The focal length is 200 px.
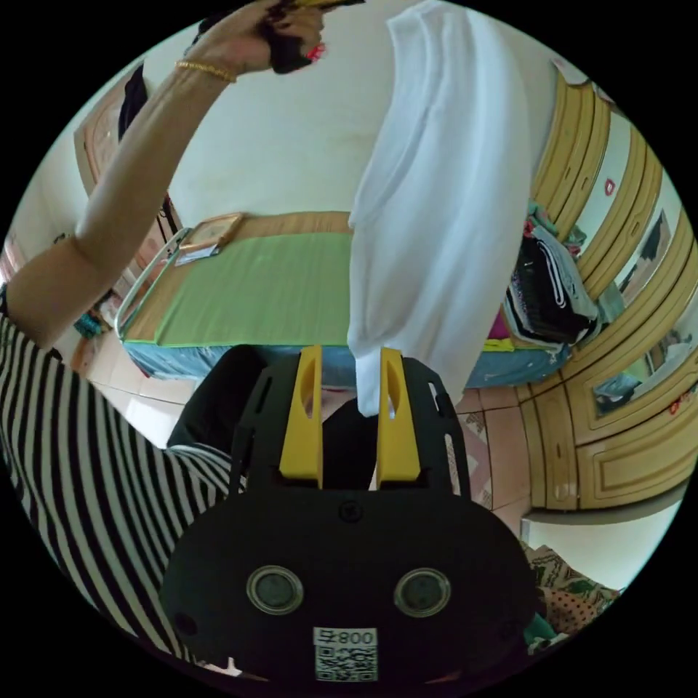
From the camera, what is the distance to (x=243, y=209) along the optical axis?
127.3 centimetres

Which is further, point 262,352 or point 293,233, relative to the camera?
point 293,233

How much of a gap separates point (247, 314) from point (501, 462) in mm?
2010

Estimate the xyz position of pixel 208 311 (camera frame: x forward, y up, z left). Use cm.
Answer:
(91.8, 23.4, 76.4)

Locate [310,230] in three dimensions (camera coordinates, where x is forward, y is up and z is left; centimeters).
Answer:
(125.0, 87.0, 28.5)

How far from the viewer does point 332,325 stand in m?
0.918

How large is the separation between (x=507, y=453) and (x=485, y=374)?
892 mm

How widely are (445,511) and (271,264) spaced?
129.8 centimetres

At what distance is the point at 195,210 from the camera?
3.840 feet

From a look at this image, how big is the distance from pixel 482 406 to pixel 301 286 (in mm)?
1577

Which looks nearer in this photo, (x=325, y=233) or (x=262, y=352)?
(x=262, y=352)

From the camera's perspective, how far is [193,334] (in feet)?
2.764

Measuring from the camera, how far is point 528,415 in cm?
130.1

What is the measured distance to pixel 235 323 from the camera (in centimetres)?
89.8

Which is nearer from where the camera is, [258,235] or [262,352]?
[262,352]

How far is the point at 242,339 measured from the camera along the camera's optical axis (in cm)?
86.2

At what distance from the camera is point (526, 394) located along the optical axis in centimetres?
134.6

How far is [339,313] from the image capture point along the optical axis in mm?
950

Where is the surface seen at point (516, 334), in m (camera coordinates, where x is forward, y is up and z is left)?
(0.877, 0.115, -0.879)

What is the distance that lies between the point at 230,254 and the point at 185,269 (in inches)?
14.37

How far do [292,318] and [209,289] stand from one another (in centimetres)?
59.5
